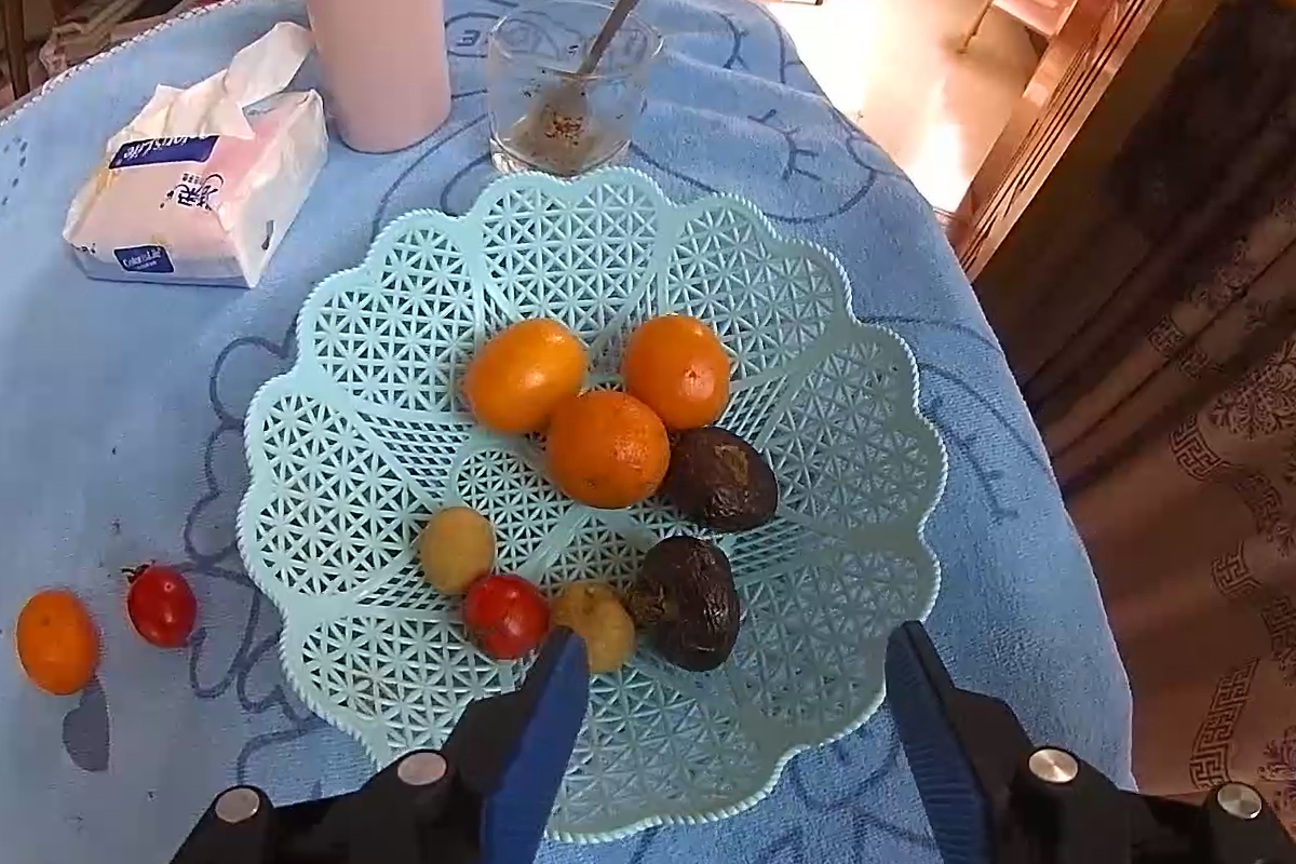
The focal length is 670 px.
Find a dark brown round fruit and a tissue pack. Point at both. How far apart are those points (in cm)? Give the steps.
Dark brown round fruit: at (679, 601), depth ≈ 19.5 cm
Tissue pack: at (200, 186), depth ≈ 19.3 cm
Difference across the image ≈ 26.3 cm
Depth difference = 19.5 − 19.3 = 0.2 cm
Straight-line distance = √(difference across the image² + depth difference²) = √(26.3² + 0.2²) = 26.3 cm
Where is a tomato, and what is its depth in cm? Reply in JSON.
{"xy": [505, 615], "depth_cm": 18.7}
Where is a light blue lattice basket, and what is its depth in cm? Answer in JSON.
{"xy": [355, 444], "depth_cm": 19.8}
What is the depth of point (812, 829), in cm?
19.7
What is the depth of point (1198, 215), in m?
0.70
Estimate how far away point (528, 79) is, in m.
0.22
